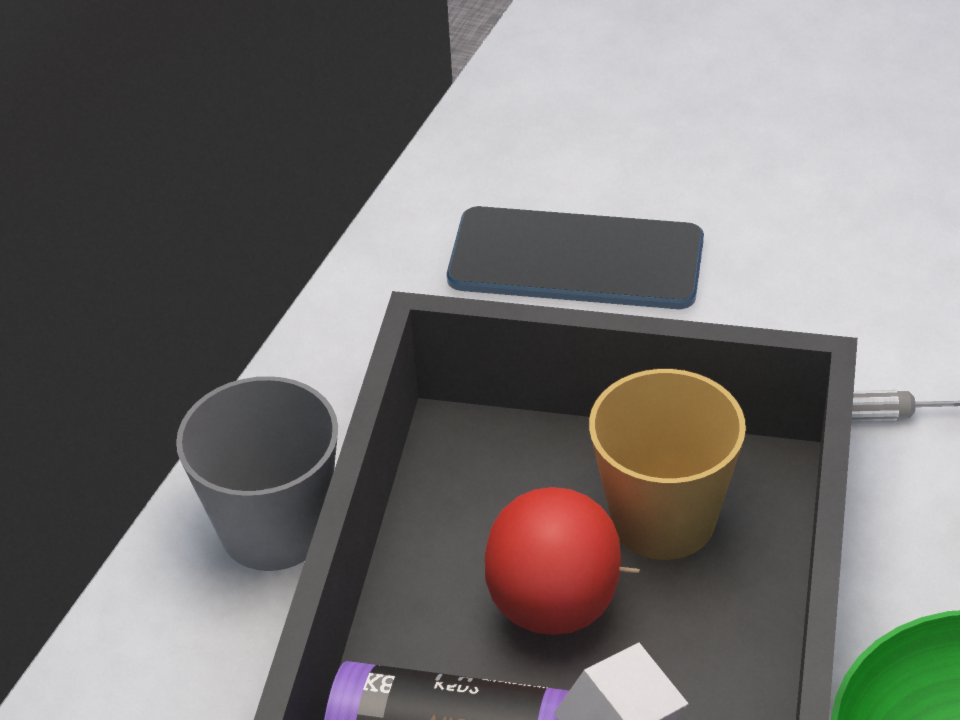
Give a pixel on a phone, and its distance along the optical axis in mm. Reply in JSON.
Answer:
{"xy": [577, 257], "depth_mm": 1201}

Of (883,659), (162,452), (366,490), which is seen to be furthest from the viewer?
(162,452)

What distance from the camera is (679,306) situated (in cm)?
117.3

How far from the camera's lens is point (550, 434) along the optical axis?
43.45 inches

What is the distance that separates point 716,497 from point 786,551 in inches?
2.44

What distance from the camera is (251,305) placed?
1.75 meters

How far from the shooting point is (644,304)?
1.18m

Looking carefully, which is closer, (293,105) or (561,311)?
(561,311)

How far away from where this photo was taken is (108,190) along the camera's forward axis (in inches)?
57.74

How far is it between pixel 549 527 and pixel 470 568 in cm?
9.2

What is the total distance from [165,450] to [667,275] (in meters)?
0.63

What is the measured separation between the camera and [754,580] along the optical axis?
1023 mm

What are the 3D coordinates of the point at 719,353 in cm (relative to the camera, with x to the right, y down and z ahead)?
(13.1, -0.4, 105.6)

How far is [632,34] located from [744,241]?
23.3 cm

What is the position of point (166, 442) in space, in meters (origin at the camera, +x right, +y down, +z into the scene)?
(-0.272, 0.071, 1.667)

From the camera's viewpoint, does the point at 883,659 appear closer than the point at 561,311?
Yes

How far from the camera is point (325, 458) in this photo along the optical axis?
99.7 centimetres

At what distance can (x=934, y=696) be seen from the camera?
95.6 cm
